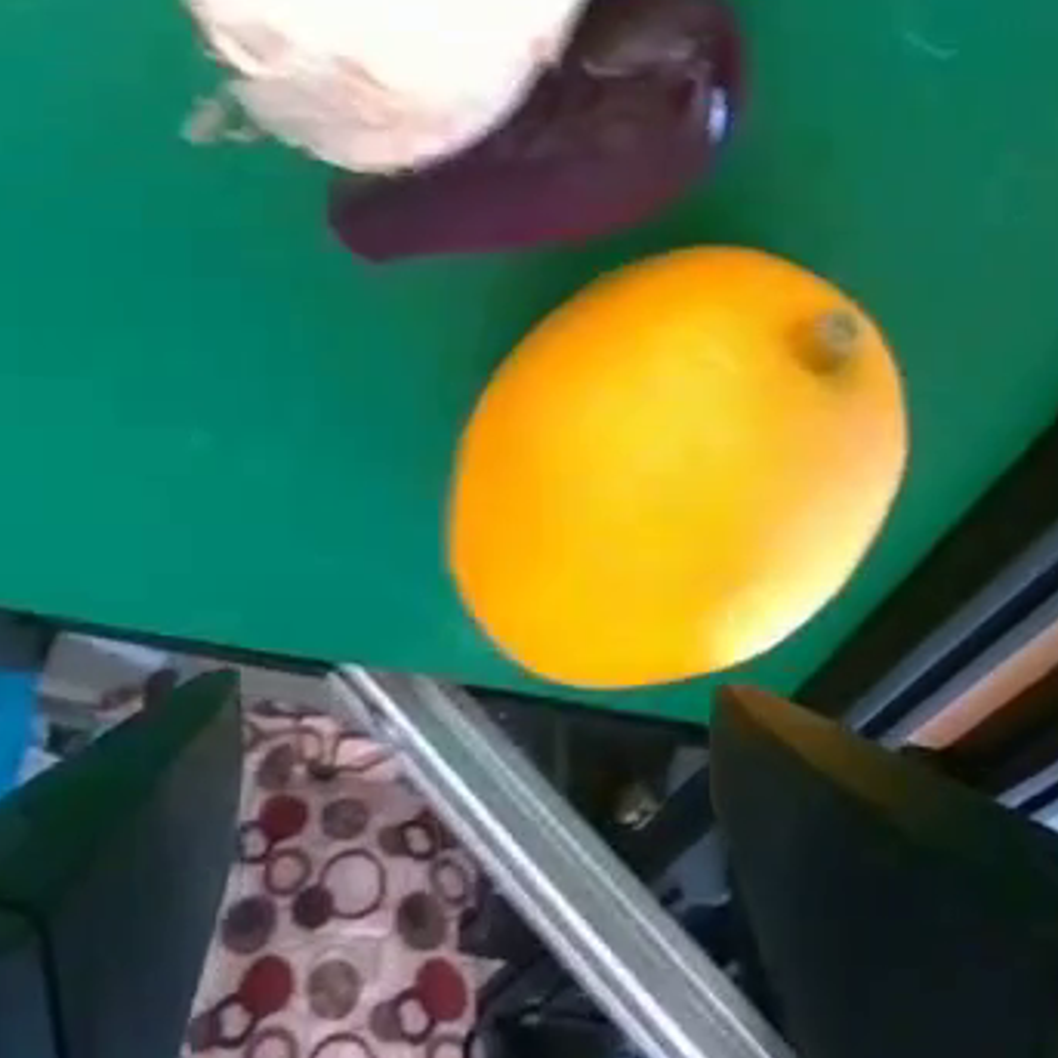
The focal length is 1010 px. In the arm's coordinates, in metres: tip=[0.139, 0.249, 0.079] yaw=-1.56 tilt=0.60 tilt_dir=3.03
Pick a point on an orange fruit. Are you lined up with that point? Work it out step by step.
Orange fruit: pixel (686, 433)
Spot straight below the gripper: (501, 413)
Error right in the picture: about 0.022 m
Error up in the picture: about 0.008 m
Picture right, in the arm's axes = (cos(yaw), sin(yaw)) = (cos(-1.56), sin(-1.56)) = (0.011, -1.000)
Picture up, in the arm's axes = (-sin(yaw), cos(yaw)) = (1.000, 0.011)
Move = error right * picture right + error up * picture up = 0.022 * (0.011, -1.000) + 0.008 * (1.000, 0.011) = (0.008, -0.022) m
Target = tip + move = (0.139, 0.249) + (0.008, -0.022) = (0.147, 0.227) m
Length of the move = sqrt(0.008^2 + (-0.022)^2) = 0.023 m
Lined up (within 0.02 m)? 0.023 >= 0.02, so no
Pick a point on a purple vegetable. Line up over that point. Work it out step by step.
Purple vegetable: pixel (606, 146)
Spot straight below the gripper: (501, 413)
Error right in the picture: about 0.008 m
Error up in the picture: about 0.034 m
Picture right, in the arm's axes = (cos(yaw), sin(yaw)) = (cos(-1.56), sin(-1.56)) = (0.011, -1.000)
Picture up, in the arm's axes = (-sin(yaw), cos(yaw)) = (1.000, 0.011)
Move = error right * picture right + error up * picture up = 0.008 * (0.011, -1.000) + 0.034 * (1.000, 0.011) = (0.034, -0.008) m
Target = tip + move = (0.139, 0.249) + (0.034, -0.008) = (0.173, 0.241) m
Length of the move = sqrt(0.034^2 + (-0.008)^2) = 0.035 m
Lined up before the move (within 0.02 m)? 0.035 >= 0.02, so no
